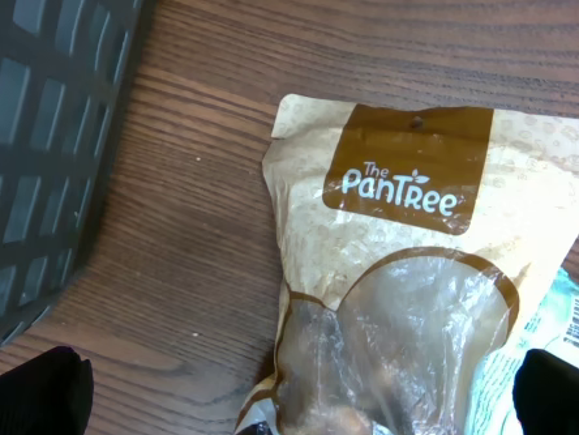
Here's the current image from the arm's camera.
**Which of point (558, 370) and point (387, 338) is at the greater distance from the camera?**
Point (387, 338)

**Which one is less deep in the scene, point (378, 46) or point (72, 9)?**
Point (72, 9)

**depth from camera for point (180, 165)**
About 25.3 cm

